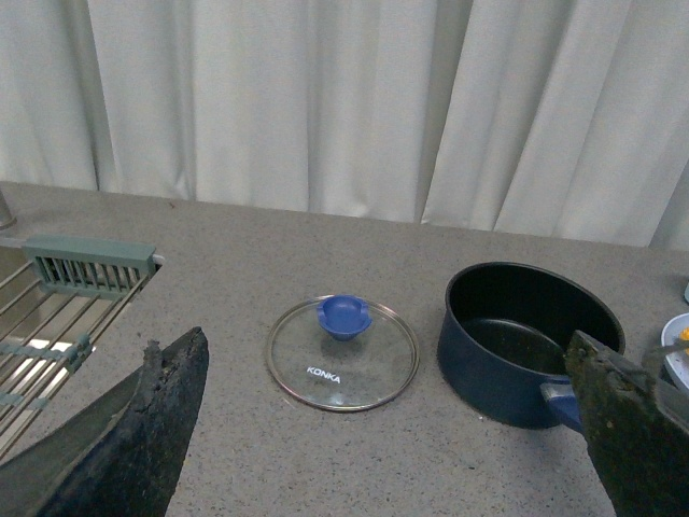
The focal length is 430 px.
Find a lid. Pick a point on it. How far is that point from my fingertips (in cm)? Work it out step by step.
Where the fingertips would meet: pixel (387, 343), depth ≈ 10.2 cm
Lid: pixel (336, 371), depth ≈ 45.4 cm
Ahead = object depth - fingertip depth = 45.4 - 10.2 = 35.2 cm
Right of the fingertips ≈ -1.8 cm
Down from the fingertips ≈ 9.3 cm
Total distance = sqrt(ahead^2 + right^2 + down^2) = sqrt(35.2^2 + (-1.8)^2 + 9.3^2) = 36.5 cm
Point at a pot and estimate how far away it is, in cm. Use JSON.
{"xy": [512, 317], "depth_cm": 51.6}
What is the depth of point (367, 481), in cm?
35.4
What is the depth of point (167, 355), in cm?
8.4
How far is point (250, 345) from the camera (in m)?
0.480
